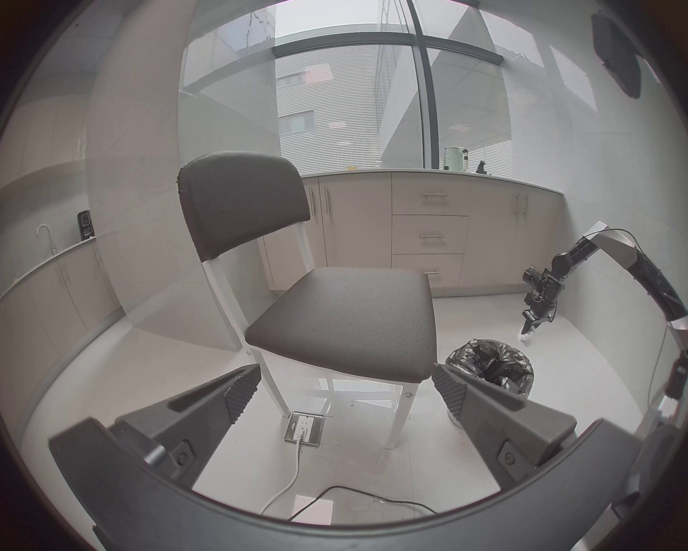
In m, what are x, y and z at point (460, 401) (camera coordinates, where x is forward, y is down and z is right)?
(0.063, 0.055, 0.053)

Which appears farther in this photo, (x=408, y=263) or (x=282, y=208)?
(x=408, y=263)

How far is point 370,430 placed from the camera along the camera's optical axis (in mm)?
496

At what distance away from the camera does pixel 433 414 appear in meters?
0.512

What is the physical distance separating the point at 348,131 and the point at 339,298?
1.386 meters

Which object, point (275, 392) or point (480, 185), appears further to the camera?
point (480, 185)

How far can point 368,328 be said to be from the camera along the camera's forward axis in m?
0.329

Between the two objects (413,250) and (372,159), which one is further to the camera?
(372,159)

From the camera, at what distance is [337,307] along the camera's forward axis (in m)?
0.398

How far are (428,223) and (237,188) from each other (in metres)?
0.927

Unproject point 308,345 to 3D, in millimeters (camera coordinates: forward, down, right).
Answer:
(303, 119, -57)

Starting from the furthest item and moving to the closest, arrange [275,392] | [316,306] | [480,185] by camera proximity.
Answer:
[480,185]
[275,392]
[316,306]

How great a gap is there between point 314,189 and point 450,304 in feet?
3.562

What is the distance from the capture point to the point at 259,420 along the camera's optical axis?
527 millimetres

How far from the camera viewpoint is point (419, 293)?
16.50 inches

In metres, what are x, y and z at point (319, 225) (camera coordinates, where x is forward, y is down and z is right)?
(1.001, -0.280, -0.127)

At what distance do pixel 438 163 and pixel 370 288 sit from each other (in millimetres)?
1264

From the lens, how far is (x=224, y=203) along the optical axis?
28.0 cm

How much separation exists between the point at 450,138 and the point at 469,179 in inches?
23.16

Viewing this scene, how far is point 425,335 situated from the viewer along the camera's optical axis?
298 mm

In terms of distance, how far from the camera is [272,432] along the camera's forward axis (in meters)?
0.494

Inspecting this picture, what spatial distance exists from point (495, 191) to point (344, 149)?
3.571 ft

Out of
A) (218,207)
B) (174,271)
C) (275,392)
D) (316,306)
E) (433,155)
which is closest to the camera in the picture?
(218,207)
